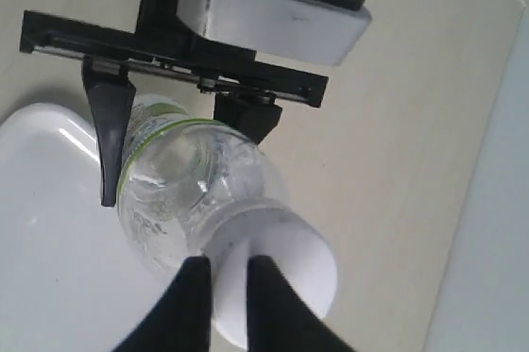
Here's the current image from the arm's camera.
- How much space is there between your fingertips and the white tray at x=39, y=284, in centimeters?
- 23.1 centimeters
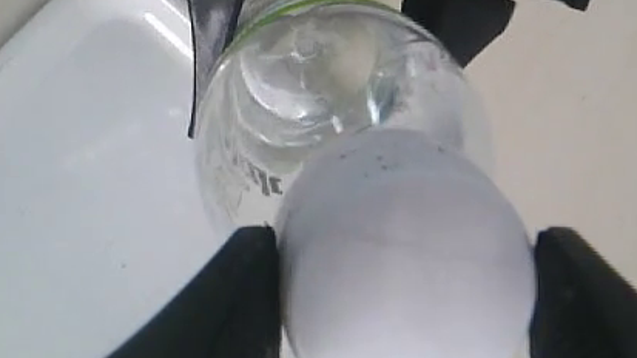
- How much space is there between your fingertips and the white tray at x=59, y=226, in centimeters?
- 22.0 centimeters
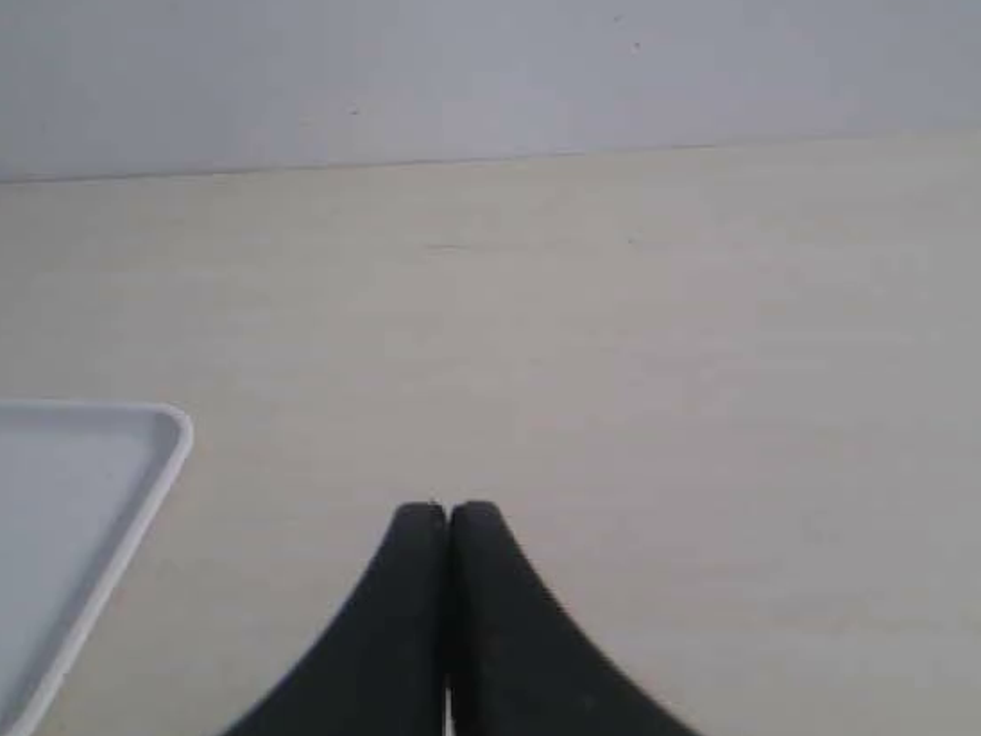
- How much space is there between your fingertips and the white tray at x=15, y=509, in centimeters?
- 32.7 centimeters
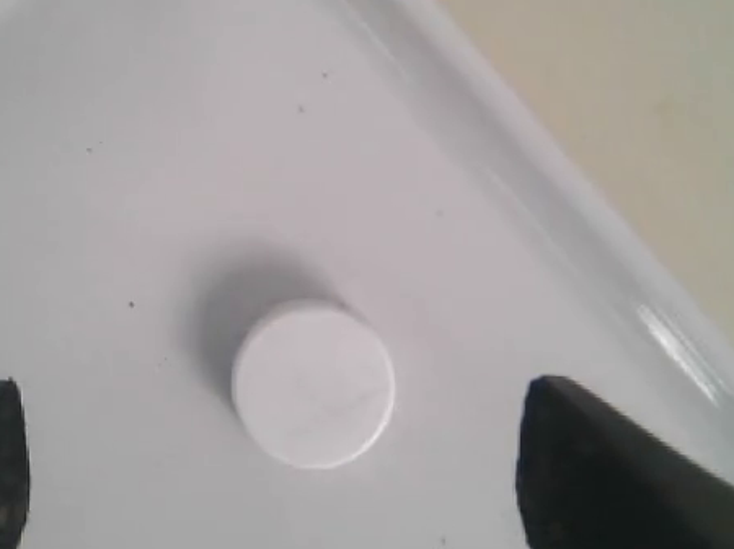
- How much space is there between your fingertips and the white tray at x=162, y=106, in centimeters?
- 11.2 centimeters
